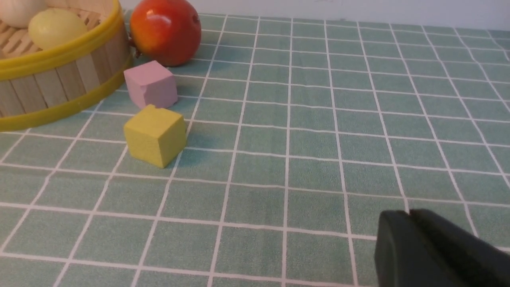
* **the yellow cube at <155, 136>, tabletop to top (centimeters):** 3.6
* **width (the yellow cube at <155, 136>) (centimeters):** 5.3
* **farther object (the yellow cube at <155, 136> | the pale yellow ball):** pale yellow ball
